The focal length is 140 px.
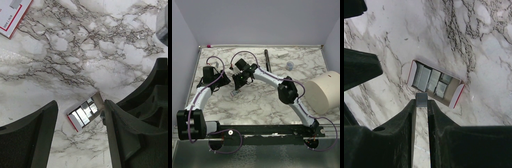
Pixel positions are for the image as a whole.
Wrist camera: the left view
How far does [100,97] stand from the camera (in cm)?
26.8

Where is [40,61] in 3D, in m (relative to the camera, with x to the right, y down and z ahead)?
(-0.068, -0.035, 0.217)

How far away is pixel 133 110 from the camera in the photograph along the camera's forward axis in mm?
162

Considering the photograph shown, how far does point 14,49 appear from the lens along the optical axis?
201mm

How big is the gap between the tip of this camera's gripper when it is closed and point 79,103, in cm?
10.4

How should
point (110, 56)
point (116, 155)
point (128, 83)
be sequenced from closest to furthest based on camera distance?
1. point (116, 155)
2. point (110, 56)
3. point (128, 83)

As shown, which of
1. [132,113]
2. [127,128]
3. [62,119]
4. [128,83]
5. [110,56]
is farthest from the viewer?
[128,83]

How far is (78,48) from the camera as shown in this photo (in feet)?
0.789

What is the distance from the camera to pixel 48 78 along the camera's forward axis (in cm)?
22.5

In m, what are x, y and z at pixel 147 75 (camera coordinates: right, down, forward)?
(0.147, -0.019, 0.314)

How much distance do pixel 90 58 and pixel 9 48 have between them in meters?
0.130

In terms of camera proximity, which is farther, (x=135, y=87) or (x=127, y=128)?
(x=135, y=87)

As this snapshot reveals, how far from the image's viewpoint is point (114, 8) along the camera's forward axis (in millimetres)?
262

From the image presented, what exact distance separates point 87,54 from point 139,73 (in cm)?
13.2

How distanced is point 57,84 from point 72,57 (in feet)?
0.177

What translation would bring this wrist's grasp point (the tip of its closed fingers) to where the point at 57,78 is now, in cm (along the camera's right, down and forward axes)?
(-4.1, -2.9, 8.2)

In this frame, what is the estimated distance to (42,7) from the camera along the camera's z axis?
0.211 metres

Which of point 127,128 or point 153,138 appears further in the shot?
point 127,128

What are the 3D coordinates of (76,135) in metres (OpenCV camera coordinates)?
(-0.013, 0.097, 0.256)

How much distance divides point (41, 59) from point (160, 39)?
0.569ft

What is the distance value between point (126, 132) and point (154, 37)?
12.14 inches

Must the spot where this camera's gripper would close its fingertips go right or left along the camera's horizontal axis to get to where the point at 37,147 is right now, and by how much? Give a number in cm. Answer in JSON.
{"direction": "left", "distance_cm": 2.6}

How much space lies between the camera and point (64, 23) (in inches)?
8.91

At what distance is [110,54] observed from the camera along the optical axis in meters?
0.268

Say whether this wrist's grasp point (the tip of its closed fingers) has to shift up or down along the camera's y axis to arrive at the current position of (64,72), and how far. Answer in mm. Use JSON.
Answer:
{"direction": "up", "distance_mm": 40}

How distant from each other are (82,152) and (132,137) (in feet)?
0.756

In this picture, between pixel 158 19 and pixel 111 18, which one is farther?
pixel 111 18
